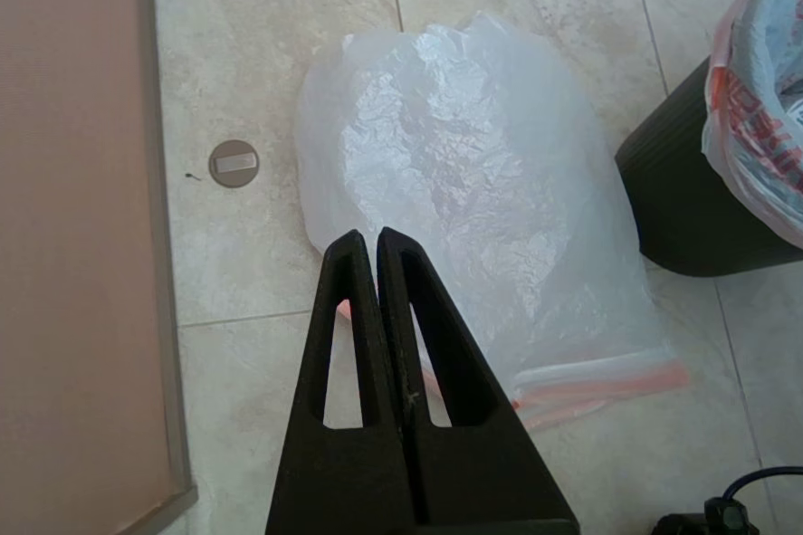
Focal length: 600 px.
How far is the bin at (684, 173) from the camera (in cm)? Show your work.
Real size ≈ 17.9 cm
Edge pixels: (652, 113), (738, 273)
Size in pixels = √((738 − 652)² + (273 − 113)²) = 182 px
Depth = focal length × real size ÷ size in pixels = 600 × 17.9 ÷ 182 = 59.0 cm
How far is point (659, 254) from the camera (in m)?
0.643
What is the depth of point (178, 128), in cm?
71.0
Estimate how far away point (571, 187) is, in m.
0.556
